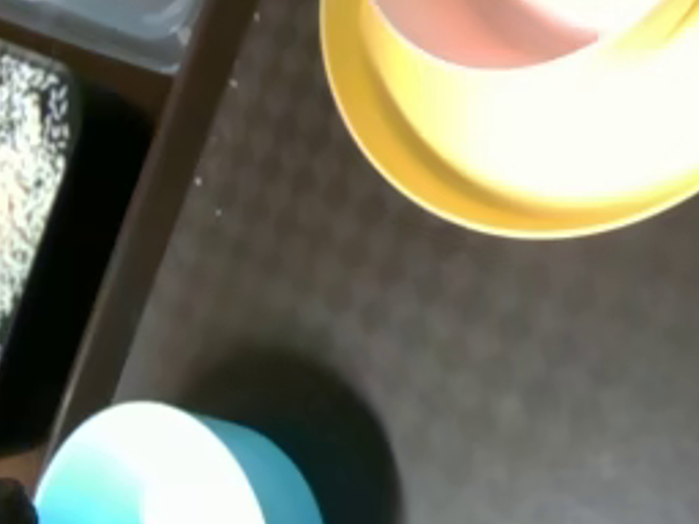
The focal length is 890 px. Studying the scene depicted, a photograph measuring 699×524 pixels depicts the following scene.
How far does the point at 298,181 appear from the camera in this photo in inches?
13.79

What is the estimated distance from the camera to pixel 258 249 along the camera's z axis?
35.9cm

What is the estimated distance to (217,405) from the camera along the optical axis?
0.365 meters

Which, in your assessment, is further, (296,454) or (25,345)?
(25,345)

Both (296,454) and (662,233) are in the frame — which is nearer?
(662,233)

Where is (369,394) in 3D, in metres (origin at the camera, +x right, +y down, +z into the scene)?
(0.009, 0.047, 0.323)

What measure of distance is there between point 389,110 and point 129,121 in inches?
5.07

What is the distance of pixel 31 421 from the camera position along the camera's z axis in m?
0.403

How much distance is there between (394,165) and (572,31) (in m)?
0.075

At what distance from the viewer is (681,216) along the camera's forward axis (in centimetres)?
26.2

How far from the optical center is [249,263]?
0.361 meters

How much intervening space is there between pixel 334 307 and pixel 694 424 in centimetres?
13.8

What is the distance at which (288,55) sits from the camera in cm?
35.9

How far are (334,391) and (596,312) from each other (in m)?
0.105

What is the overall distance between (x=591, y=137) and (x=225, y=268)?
16.1 centimetres

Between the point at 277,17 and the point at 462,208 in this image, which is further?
the point at 277,17

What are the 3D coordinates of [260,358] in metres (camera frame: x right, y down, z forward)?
(-0.033, 0.037, 0.353)

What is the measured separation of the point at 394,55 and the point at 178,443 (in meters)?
0.166

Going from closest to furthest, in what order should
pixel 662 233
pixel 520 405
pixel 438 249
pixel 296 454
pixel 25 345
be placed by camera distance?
pixel 662 233 → pixel 520 405 → pixel 438 249 → pixel 296 454 → pixel 25 345

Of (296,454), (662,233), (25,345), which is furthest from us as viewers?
(25,345)

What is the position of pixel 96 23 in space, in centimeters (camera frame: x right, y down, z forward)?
(-11.4, -11.1, 42.2)

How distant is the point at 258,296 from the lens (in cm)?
35.7

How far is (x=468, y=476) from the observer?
297 millimetres
